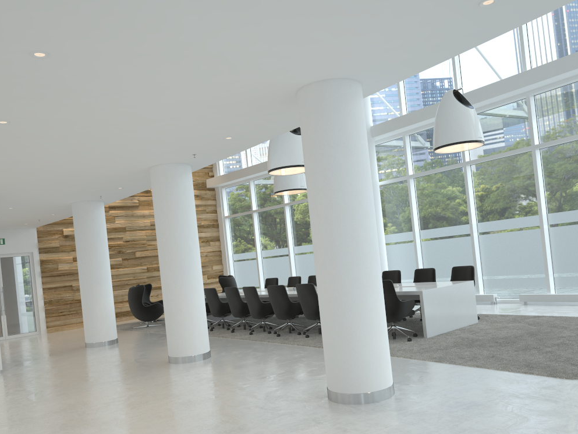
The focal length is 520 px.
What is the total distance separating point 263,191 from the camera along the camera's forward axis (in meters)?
17.5

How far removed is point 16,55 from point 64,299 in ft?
42.3

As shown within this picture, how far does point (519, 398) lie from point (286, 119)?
389 cm

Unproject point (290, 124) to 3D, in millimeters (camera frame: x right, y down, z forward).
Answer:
(14, -1146, 6525)

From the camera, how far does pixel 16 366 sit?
918cm

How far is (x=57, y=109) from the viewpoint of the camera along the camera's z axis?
5060mm

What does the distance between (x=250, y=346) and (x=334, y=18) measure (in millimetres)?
6274

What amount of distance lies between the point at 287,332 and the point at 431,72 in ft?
23.5

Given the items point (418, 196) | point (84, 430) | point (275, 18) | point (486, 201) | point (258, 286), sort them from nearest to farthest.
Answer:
point (275, 18), point (84, 430), point (486, 201), point (418, 196), point (258, 286)

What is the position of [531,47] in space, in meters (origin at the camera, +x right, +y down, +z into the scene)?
(4.90, -3.41, 10.73)

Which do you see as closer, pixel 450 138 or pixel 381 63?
pixel 381 63

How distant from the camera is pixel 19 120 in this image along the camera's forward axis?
527cm

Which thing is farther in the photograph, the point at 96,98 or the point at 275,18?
the point at 96,98

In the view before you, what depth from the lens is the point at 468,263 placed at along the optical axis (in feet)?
39.1

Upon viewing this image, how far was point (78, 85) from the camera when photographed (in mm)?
4499

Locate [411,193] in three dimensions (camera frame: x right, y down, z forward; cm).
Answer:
(305, -59, 1296)

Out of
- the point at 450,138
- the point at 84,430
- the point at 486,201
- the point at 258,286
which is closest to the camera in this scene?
the point at 84,430

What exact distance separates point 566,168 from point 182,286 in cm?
769

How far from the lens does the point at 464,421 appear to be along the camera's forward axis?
4.03 m

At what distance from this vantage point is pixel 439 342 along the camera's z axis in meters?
7.33

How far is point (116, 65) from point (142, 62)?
210 millimetres

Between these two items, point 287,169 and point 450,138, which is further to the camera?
point 287,169

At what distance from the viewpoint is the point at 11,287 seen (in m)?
14.5
